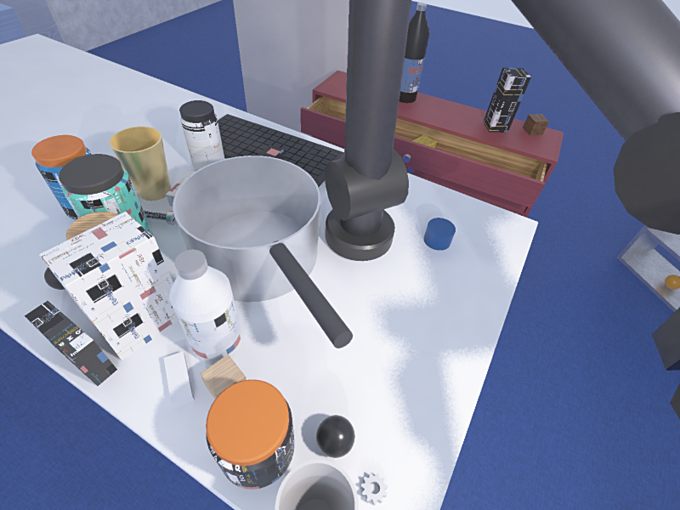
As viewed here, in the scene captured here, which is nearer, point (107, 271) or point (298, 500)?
point (298, 500)

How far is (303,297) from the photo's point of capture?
41.7 cm

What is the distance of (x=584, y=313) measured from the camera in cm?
156.5

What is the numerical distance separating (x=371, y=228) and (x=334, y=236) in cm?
6.0

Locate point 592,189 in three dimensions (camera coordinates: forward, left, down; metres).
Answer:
(2.130, -1.382, -0.357)

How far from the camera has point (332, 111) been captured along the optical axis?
5.247ft

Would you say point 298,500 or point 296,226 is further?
point 296,226

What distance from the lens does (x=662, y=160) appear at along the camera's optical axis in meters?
0.283

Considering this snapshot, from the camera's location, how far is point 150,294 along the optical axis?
46.6 centimetres

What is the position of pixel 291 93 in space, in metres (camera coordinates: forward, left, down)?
(1.904, 0.240, -0.794)

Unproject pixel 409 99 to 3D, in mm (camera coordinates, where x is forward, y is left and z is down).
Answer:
(1444, -258, -580)

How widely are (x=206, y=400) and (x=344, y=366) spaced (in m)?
0.173

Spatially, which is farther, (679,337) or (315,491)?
(315,491)

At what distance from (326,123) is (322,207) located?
79.8cm

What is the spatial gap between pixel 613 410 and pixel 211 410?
4.745ft

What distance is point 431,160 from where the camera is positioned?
1308 mm

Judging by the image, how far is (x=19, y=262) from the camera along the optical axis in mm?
585

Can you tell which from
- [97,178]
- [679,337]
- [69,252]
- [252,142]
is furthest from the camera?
[252,142]

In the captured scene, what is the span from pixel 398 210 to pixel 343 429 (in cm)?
41.8

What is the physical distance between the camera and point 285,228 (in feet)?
2.168

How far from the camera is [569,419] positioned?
127.2 centimetres

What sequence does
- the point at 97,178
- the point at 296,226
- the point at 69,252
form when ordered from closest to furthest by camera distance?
the point at 69,252, the point at 97,178, the point at 296,226

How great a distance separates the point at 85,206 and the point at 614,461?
1530 mm
